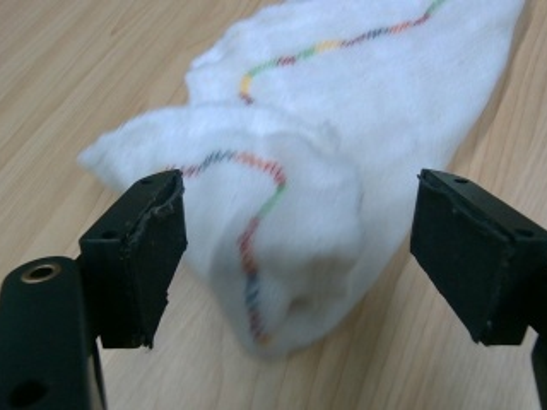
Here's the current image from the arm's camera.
sensor-to-spot at pixel (269, 74) distance = 6.8 inches
nearer item, the spot at pixel (243, 388) vs the spot at pixel (168, 263) = the spot at pixel (168, 263)
estimated depth of the spot at pixel (163, 204) = 3.5 inches
further back: the spot at pixel (252, 93) or the spot at pixel (506, 310) = the spot at pixel (252, 93)
the spot at pixel (252, 93)–the spot at pixel (506, 310) distance = 5.3 inches
